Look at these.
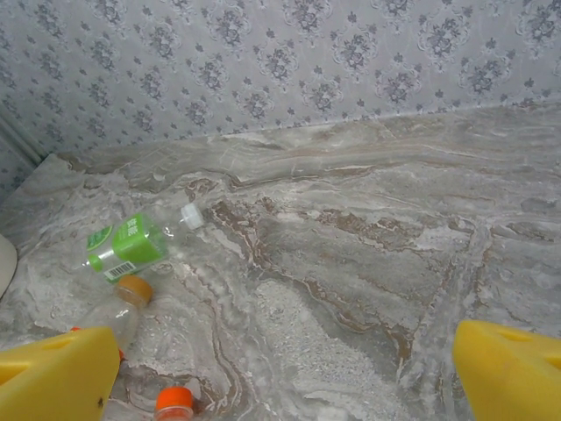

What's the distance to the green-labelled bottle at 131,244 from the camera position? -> 398 millimetres
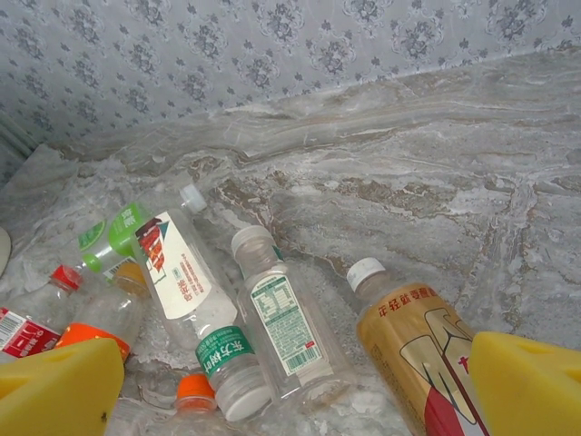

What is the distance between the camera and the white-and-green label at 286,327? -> 248 millimetres
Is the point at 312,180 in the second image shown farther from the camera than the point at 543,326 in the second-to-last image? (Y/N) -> Y
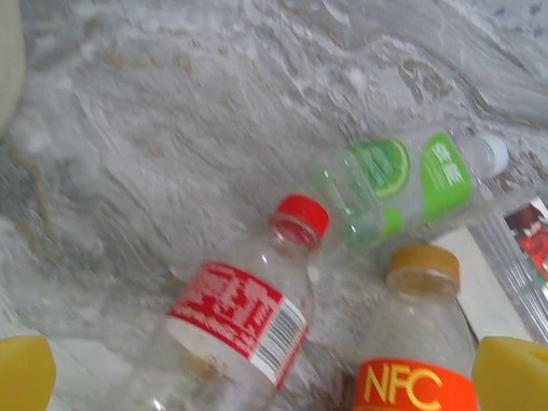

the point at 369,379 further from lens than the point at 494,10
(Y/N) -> N
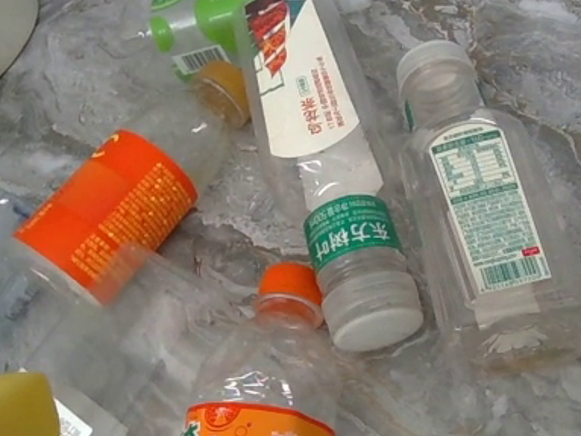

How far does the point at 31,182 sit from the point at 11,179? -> 20 millimetres
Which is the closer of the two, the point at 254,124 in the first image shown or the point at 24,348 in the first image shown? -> the point at 24,348 in the first image shown
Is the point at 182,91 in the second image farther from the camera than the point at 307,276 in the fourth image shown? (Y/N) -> Y
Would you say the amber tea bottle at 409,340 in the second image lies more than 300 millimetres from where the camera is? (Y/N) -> N
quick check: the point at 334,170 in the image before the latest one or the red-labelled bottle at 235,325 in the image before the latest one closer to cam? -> the red-labelled bottle at 235,325 in the image before the latest one
